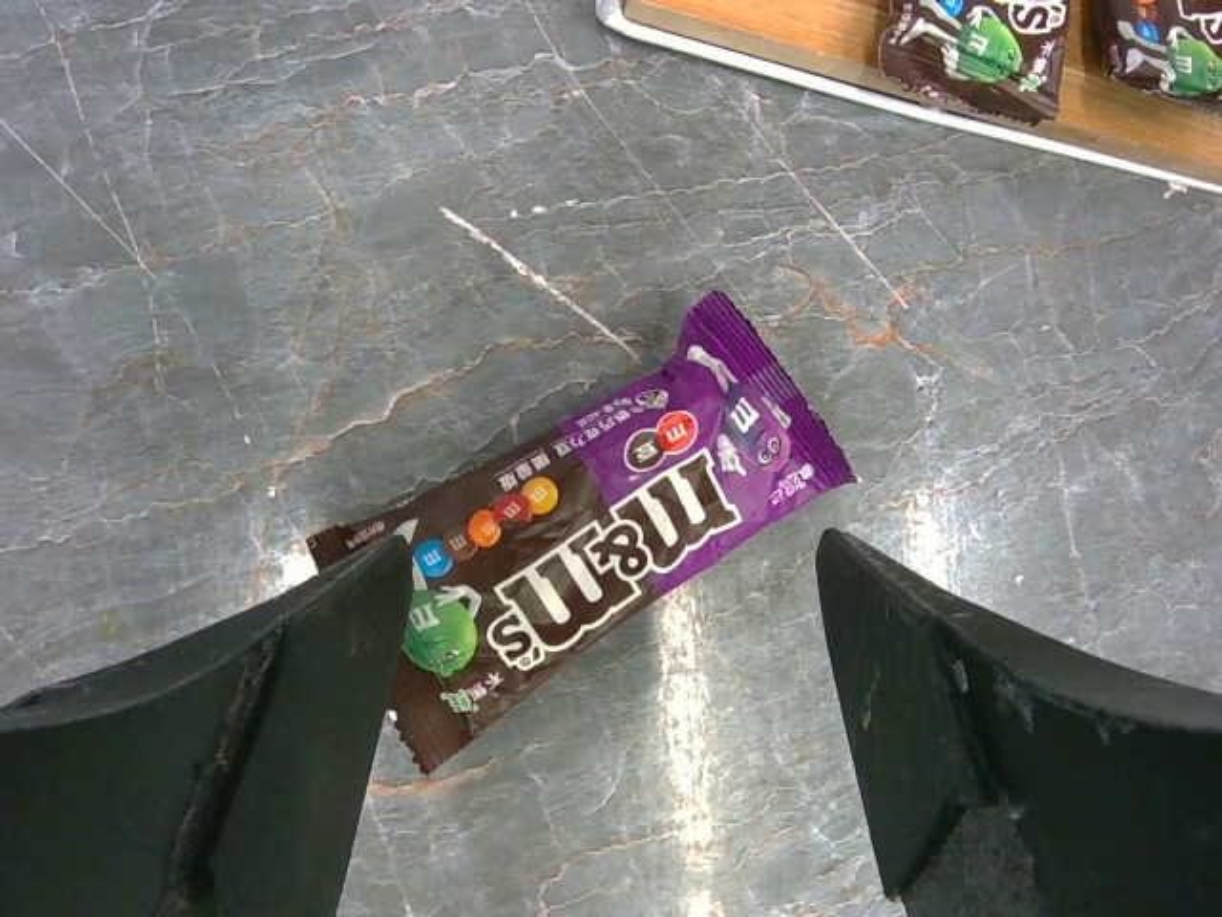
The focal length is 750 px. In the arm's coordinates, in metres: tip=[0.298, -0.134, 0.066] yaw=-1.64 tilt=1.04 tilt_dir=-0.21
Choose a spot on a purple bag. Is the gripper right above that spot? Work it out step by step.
Purple bag: at (548, 543)
Spot straight below the gripper: (581, 558)
Error right in the image ≈ -0.008 m
Error up in the image ≈ 0.003 m
Image right, in the arm's axes = (cos(yaw), sin(yaw)) = (cos(-1.64), sin(-1.64)) = (-0.069, -0.998)
Image up, in the arm's axes = (-sin(yaw), cos(yaw)) = (0.998, -0.069)
Move = error right · image right + error up · image up = -0.008 · (-0.069, -0.998) + 0.003 · (0.998, -0.069) = (0.004, 0.008) m
New position = tip + move = (0.298, -0.134) + (0.004, 0.008) = (0.302, -0.126) m
Distance to move = √(0.004² + 0.008²) = 0.009 m
Lined up (within 0.02 m)? 0.009 < 0.02, so yes
